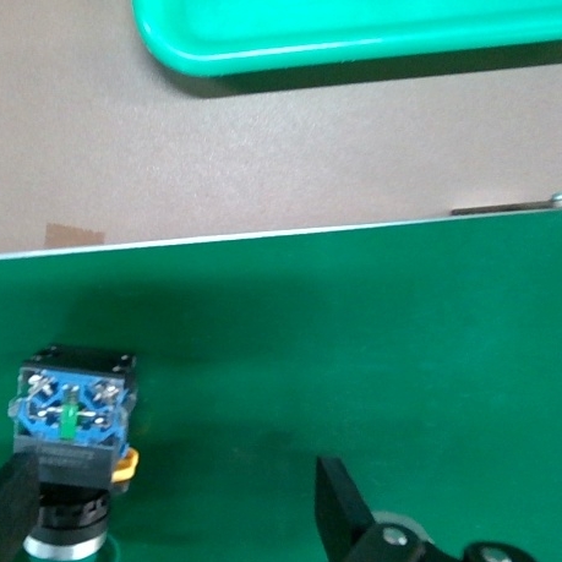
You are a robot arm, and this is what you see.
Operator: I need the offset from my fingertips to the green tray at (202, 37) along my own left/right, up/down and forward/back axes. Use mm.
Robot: 7 to the right; 171 up; 72 forward
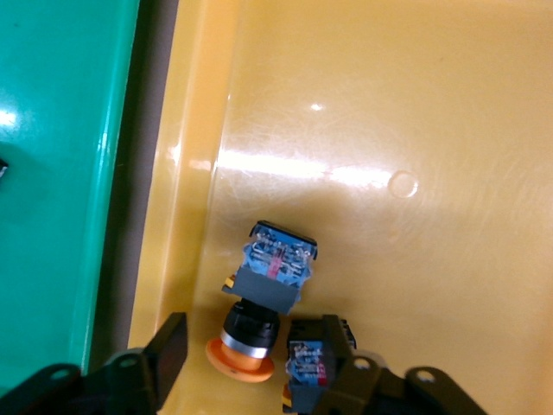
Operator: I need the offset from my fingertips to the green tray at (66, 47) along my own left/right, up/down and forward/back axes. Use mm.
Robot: 116 to the left; 151 up; 53 forward
